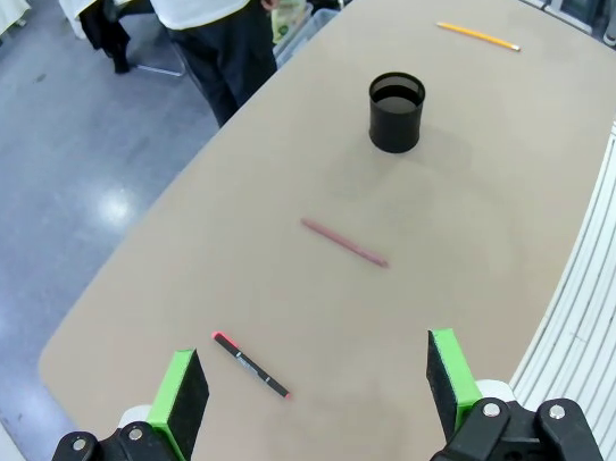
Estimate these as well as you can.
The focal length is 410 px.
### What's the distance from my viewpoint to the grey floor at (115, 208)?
183.2 cm

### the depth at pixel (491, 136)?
63.2 cm

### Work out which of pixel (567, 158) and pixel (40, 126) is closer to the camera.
pixel (567, 158)

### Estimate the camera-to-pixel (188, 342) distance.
56.1 cm

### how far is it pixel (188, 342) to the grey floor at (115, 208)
150.1 cm

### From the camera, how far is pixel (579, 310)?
62.3 cm

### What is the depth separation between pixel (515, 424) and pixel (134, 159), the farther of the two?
183.8 cm

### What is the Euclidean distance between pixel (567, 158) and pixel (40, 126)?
272.2 cm

